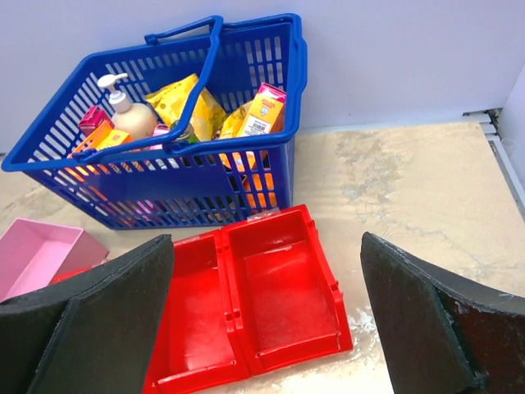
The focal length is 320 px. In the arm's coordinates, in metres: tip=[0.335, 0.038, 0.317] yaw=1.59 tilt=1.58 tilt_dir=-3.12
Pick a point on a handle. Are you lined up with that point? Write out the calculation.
Handle: pixel (88, 156)
Going straight down, the gripper lands at: (321, 381)
Offset right in the image ≈ -0.232 m
Offset up in the image ≈ 0.199 m
Image right, in the arm's axes = (cos(yaw), sin(yaw)) = (cos(1.59), sin(1.59)) = (-0.019, 1.000)
Image up, in the arm's axes = (-sin(yaw), cos(yaw)) = (-1.000, -0.019)
Move = offset right · image right + offset up · image up = -0.232 · (-0.019, 1.000) + 0.199 · (-1.000, -0.019) = (-0.195, -0.236) m
Goal = tip + move = (0.335, 0.038) + (-0.195, -0.236) = (0.140, -0.198) m
Length of the move = √((-0.195)² + (-0.236)²) = 0.306 m
Lined up (within 0.02 m)? 0.306 ≥ 0.02, so no
